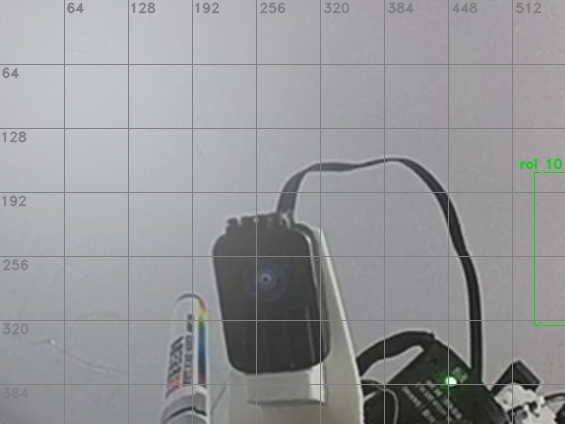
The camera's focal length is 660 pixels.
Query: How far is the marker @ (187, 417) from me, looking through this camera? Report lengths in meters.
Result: 0.124 meters
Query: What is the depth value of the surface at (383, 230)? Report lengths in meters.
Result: 0.695 meters
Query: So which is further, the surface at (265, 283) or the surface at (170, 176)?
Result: The surface at (170, 176)
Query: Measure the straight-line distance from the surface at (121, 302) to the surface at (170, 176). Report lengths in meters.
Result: 0.149 meters
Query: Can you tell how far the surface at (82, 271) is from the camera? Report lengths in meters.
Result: 0.703 meters
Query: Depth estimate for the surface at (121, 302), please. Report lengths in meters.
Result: 0.705 meters
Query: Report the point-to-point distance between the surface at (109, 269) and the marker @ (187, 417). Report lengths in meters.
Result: 0.604 meters
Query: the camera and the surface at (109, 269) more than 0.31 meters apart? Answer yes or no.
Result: Yes
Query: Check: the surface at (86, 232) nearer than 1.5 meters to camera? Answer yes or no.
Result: Yes
